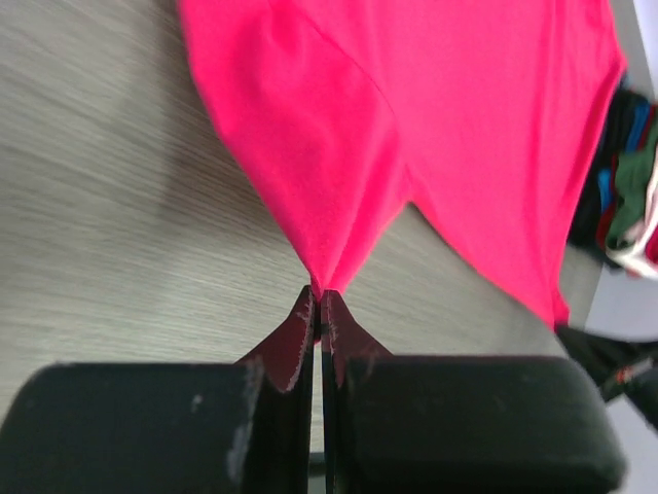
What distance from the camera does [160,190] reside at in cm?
20.4

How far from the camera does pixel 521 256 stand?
1.543 feet

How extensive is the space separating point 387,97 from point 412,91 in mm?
32

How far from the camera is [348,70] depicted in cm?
25.6

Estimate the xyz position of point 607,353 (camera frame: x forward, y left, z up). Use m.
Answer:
(0.480, -0.333, -0.125)

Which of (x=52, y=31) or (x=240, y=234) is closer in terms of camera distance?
(x=52, y=31)

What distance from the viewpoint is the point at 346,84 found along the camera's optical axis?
9.98 inches

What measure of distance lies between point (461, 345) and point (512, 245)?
127 mm

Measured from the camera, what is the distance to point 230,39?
20.8 centimetres

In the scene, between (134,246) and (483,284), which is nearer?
(134,246)

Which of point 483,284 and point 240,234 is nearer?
point 240,234

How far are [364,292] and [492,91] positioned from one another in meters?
0.23

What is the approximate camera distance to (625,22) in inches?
23.02

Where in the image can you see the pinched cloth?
(321,270)

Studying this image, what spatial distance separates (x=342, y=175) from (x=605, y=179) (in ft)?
1.65

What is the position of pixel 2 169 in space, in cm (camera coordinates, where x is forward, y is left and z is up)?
(16.2, 13.3, 3.2)

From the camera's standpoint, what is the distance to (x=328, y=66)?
247mm

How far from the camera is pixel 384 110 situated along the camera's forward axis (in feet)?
0.92
